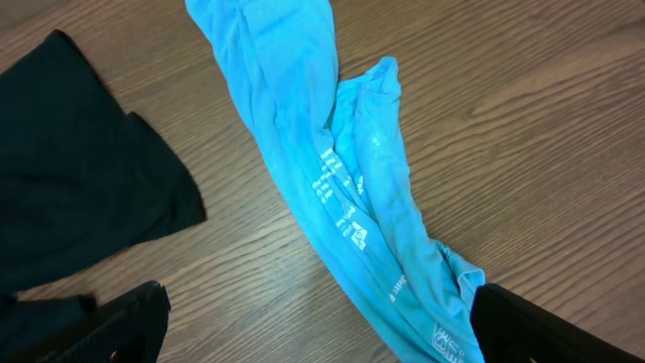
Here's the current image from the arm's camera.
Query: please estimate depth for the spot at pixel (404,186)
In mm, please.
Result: ~315 mm
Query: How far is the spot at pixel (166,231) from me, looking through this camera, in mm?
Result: ~352 mm
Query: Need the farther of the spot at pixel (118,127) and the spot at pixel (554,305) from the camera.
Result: the spot at pixel (118,127)
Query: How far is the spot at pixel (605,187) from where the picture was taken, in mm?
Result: ~345 mm
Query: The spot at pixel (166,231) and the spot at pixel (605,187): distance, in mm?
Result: ~472 mm
